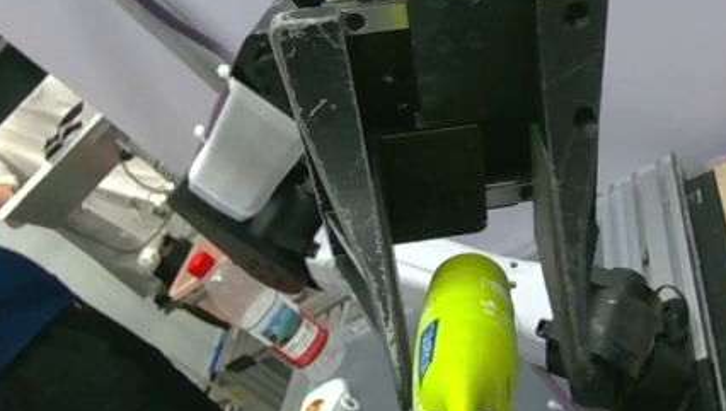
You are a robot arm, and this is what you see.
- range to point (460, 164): 26.4 cm
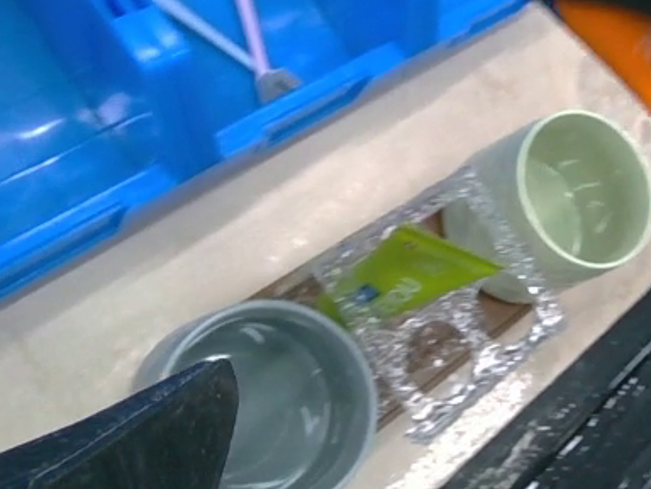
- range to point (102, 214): 37.0 cm
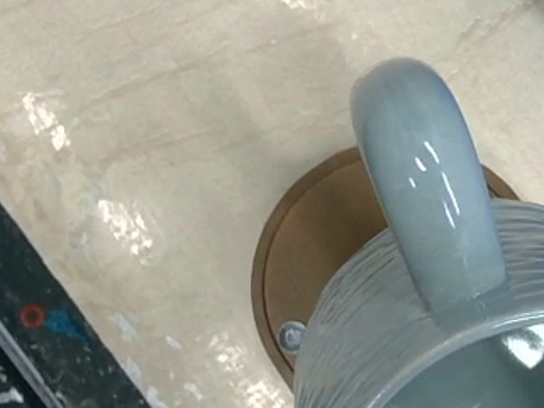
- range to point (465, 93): 26.5 cm
